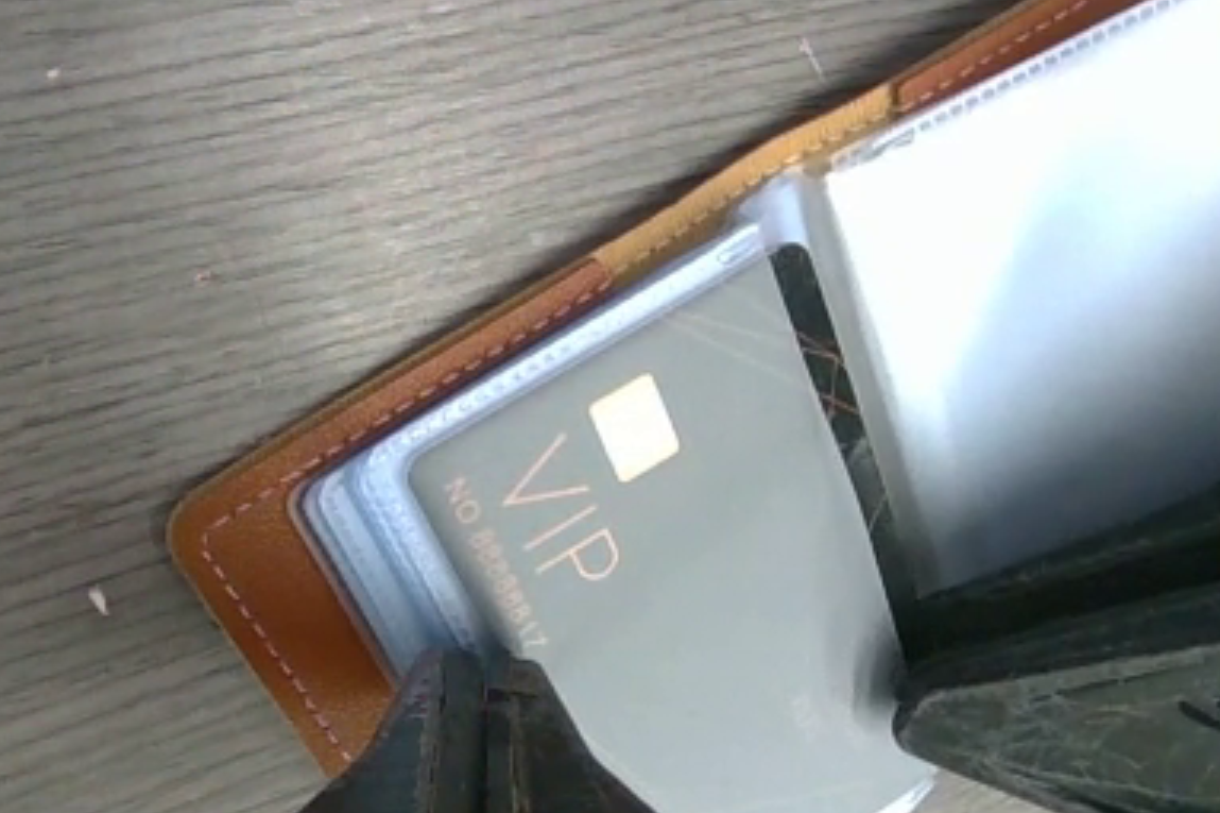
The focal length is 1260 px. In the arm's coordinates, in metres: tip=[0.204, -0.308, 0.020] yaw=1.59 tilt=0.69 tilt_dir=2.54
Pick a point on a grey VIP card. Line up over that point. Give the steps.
Grey VIP card: at (680, 559)
Where the gripper would land: (448, 655)
Gap right in the picture ≈ 0.025 m
Gap up in the picture ≈ 0.013 m
Picture right, in the arm's axes = (cos(yaw), sin(yaw)) = (cos(1.59), sin(1.59)) = (-0.019, 1.000)
Picture up, in the arm's axes = (-sin(yaw), cos(yaw)) = (-1.000, -0.019)
Move = gap right * picture right + gap up * picture up = 0.025 * (-0.019, 1.000) + 0.013 * (-1.000, -0.019) = (-0.013, 0.025) m
Goal = tip + move = (0.204, -0.308) + (-0.013, 0.025) = (0.191, -0.283) m
Length of the move = sqrt((-0.013)^2 + 0.025^2) = 0.028 m
Lined up before the move (within 0.02 m)? 0.028 >= 0.02, so no
